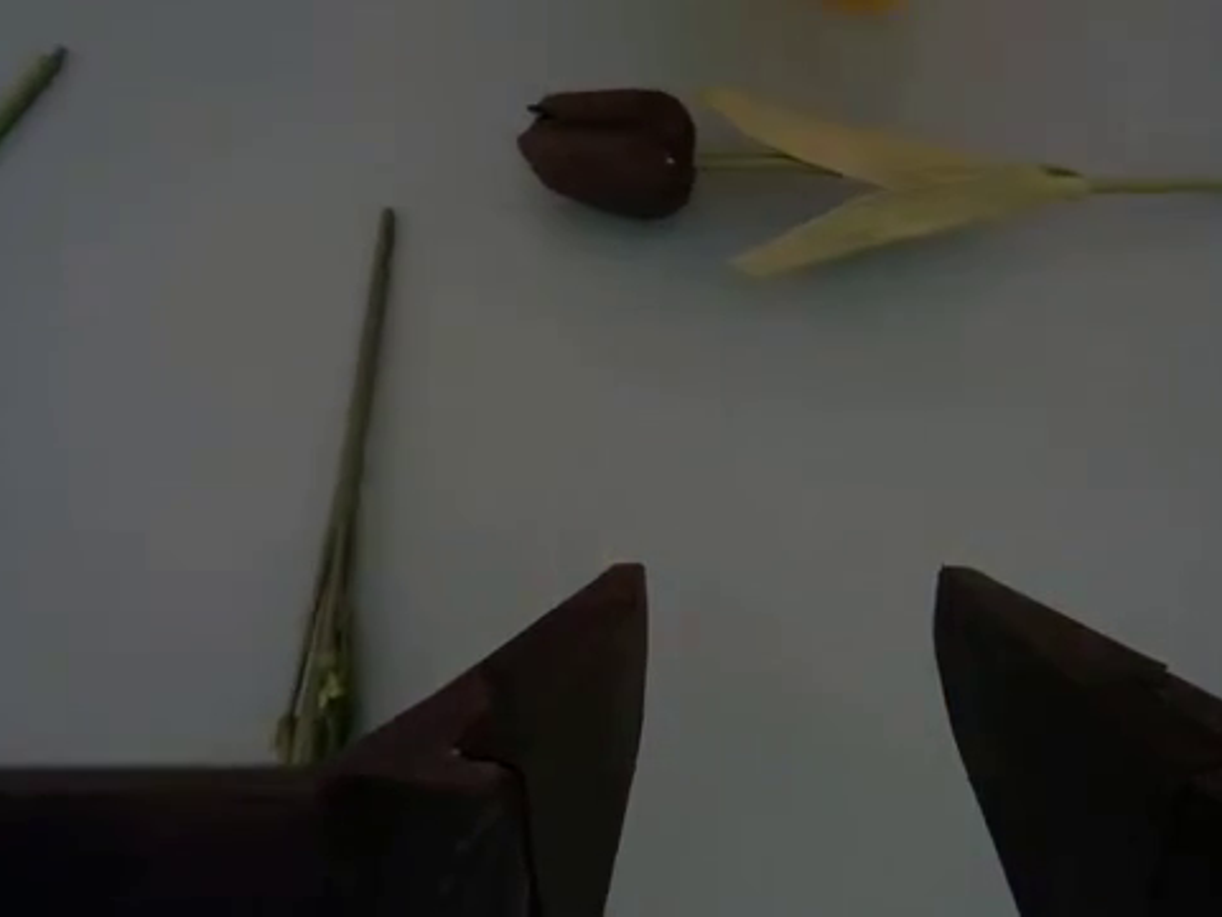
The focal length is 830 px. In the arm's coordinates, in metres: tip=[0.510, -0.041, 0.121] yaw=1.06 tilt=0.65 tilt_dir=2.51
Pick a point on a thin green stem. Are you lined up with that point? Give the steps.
Thin green stem: at (344, 510)
Where the gripper would land if lowered vertically: (728, 663)
Offset right in the picture ≈ -0.100 m
Offset up in the picture ≈ 0.038 m
Picture right, in the arm's axes = (cos(yaw), sin(yaw)) = (cos(1.06), sin(1.06)) = (0.489, 0.872)
Picture up, in the arm's axes = (-sin(yaw), cos(yaw)) = (-0.872, 0.489)
Move = offset right * picture right + offset up * picture up = -0.100 * (0.489, 0.872) + 0.038 * (-0.872, 0.489) = (-0.082, -0.069) m
Goal = tip + move = (0.510, -0.041) + (-0.082, -0.069) = (0.428, -0.110) m
Distance to move = sqrt((-0.082)^2 + (-0.069)^2) = 0.107 m
Lined up (within 0.02 m)? 0.107 >= 0.02, so no
